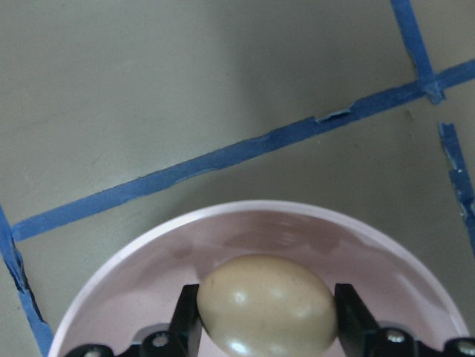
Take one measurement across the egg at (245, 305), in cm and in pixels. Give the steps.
Actual span ≈ 5.3 cm
Endpoints: (197, 305), (334, 305)
Span in pixels = 334 − 197 = 137 px
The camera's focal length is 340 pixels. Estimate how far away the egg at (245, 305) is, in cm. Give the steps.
Distance = focal length × actual span ÷ span in pixels = 340 × 5.3 ÷ 137 = 13.2 cm
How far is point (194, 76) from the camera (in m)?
0.177
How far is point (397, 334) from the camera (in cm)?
10.8
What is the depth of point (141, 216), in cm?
18.0
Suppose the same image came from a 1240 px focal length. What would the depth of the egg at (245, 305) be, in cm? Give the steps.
Distance = focal length × actual span ÷ span in pixels = 1240 × 5.3 ÷ 137 = 48.0 cm
